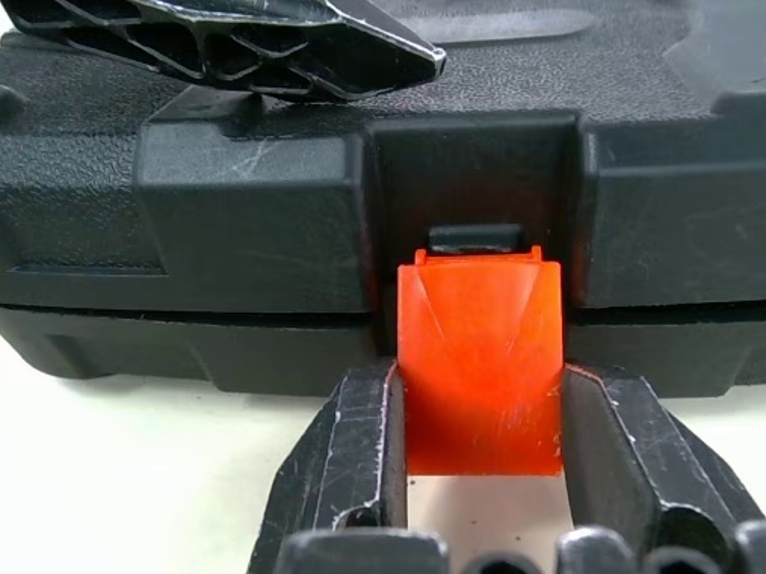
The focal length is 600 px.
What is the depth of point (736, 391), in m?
0.131
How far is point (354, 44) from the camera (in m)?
0.096
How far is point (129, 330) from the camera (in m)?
0.119
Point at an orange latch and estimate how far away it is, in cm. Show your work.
Location: (479, 317)
Endpoints: (480, 256), (480, 473)
Size in the image = 473 − 256 = 217 px
Physical size ≈ 3.7 cm
Depth = focal length × physical size / size in the image = 600 × 3.7 / 217 = 10.2 cm
